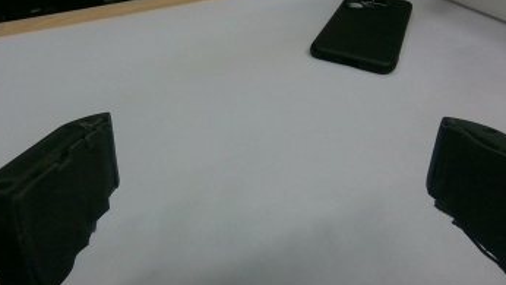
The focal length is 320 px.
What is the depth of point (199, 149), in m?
0.212
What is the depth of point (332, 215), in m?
0.175
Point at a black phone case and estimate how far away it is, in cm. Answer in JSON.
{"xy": [357, 41], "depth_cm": 30.3}
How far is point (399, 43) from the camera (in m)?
0.301
